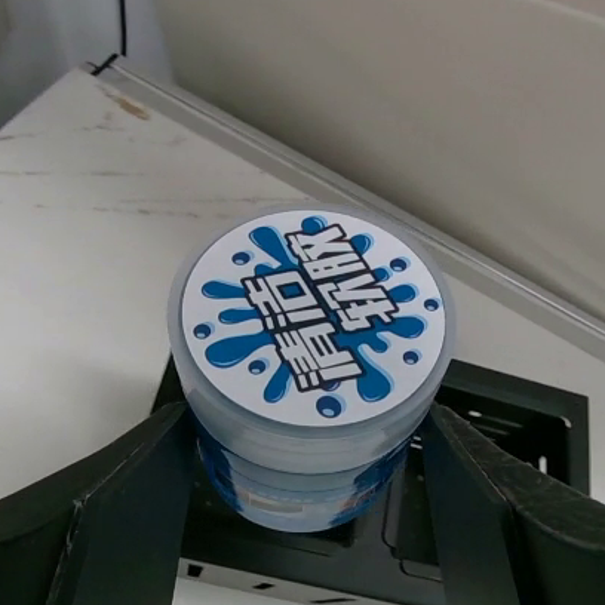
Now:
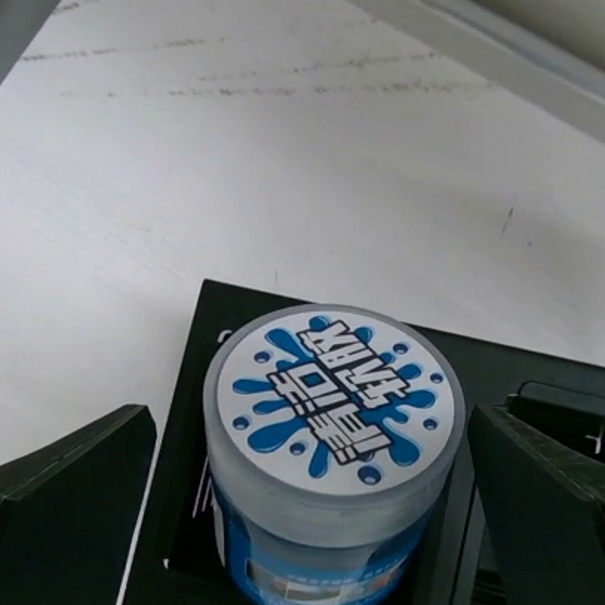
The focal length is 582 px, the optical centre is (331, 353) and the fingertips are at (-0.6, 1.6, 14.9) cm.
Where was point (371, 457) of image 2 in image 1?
[335, 387]
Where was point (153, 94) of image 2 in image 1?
[80, 208]
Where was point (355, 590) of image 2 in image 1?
[317, 509]
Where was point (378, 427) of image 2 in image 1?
[351, 354]
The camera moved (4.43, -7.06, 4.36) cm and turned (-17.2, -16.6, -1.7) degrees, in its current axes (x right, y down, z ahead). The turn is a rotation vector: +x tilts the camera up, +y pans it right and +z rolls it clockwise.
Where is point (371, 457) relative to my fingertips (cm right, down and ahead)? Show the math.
In image 1: (335, 387)
Lens distortion: small
Without the rotation = (335, 387) rotated by (17.2, 16.6, 1.7) degrees = (515, 208)
Disparity in y = 208 - 457 = -249 px
Pixels from centre = 208 - 353 = -145 px
Depth = (focal length * move down - pixels from centre * move ahead) / disparity = (582 * (-7.06) - (-145) * 4.36) / (-249) = (-4108.92 - (-632.2)) / (-249) = -3476.72 / (-249) = 14.0 cm
Right of the camera = (x - centre x) * depth / focal length = (371 - 331) * 14.0 / 582 = 1.0 cm
Down from the camera = (y - centre y) * depth / focal length = (457 - 353) * 14.0 / 582 = 2.5 cm
Offset = (right, down, depth) - fingertips = (1.0, 2.5, 14.0) - (-0.6, 1.6, 14.9) = (1.6, 0.9, -0.9) cm
Would the fingertips close on that exact spot? yes
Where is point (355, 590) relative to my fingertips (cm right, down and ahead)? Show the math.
In image 1: (317, 509)
Lens distortion: small
Without the rotation = (317, 509) rotated by (17.2, 16.6, 1.7) degrees = (486, 334)
Disparity in y = 334 - 590 = -256 px
Pixels from centre = 334 - 353 = -19 px
Depth = (focal length * move down - pixels from centre * move ahead) / disparity = (582 * (-7.06) - (-19) * 4.36) / (-256) = (-4108.92 - (-82.84)) / (-256) = -4026.08 / (-256) = 15.7 cm
Right of the camera = (x - centre x) * depth / focal length = (355 - 331) * 15.7 / 582 = 0.6 cm
Down from the camera = (y - centre y) * depth / focal length = (590 - 353) * 15.7 / 582 = 6.4 cm
Offset = (right, down, depth) - fingertips = (0.6, 6.4, 15.7) - (-0.6, 1.6, 14.9) = (1.2, 4.8, 0.8) cm
Would the fingertips close on that exact spot? no
